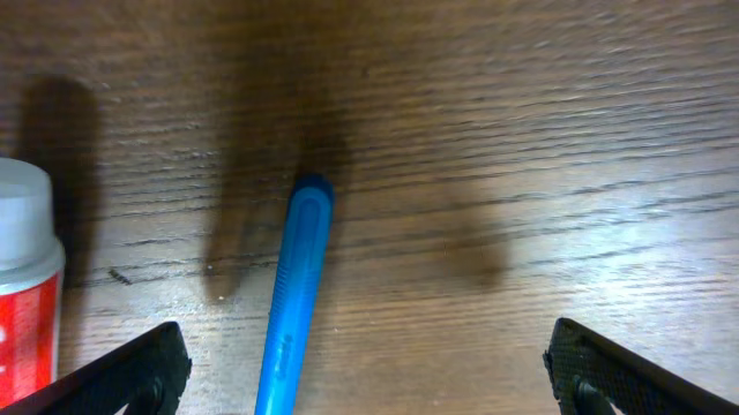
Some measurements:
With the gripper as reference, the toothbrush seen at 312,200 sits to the left.
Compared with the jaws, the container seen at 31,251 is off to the left.
